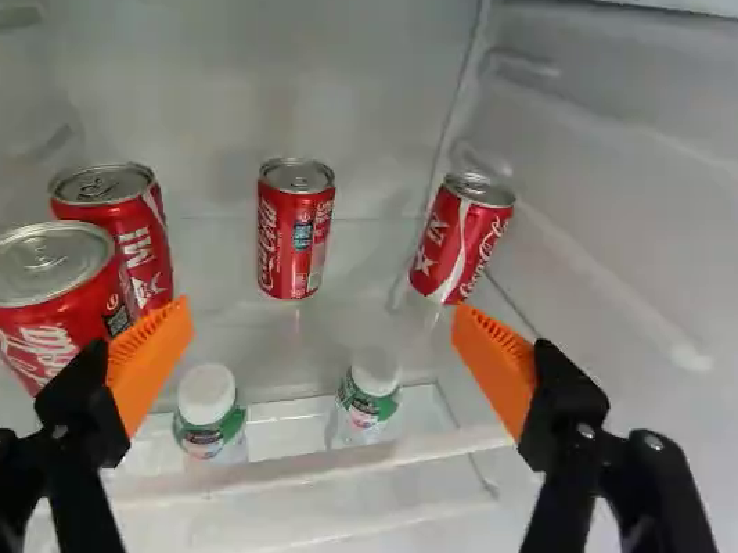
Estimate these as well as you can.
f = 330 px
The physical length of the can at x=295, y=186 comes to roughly 0.11 m.
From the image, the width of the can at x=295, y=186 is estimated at 0.05 m.
